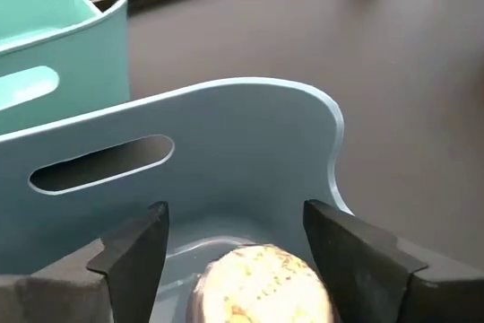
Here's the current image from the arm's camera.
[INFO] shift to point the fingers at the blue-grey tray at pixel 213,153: Left: 0.3 inches / up: 0.7 inches.
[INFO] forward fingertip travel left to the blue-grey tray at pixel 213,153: 0.7 inches.
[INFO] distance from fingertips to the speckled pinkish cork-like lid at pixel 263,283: 1.6 inches.
